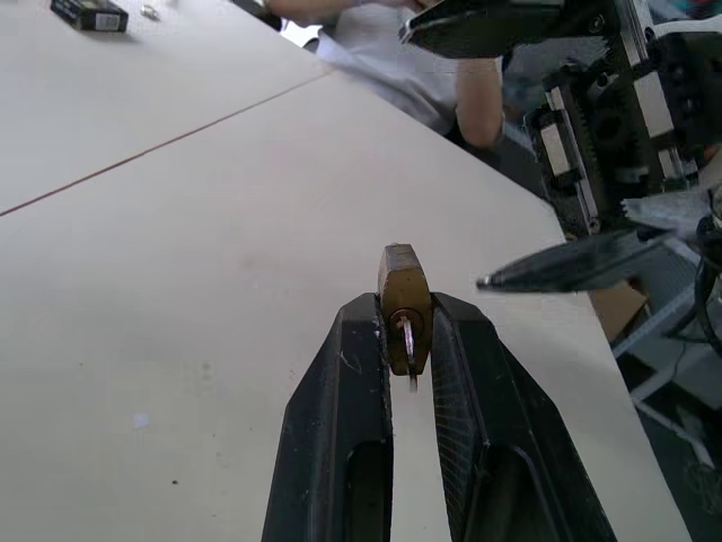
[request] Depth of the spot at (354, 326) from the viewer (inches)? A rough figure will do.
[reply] 3 in
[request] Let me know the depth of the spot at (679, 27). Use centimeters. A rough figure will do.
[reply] 14 cm
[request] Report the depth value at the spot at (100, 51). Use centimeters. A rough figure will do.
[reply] 35 cm
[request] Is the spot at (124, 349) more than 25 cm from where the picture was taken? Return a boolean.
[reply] false
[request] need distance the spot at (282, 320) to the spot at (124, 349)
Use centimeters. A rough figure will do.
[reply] 7 cm
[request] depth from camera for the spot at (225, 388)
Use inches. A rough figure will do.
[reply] 7 in
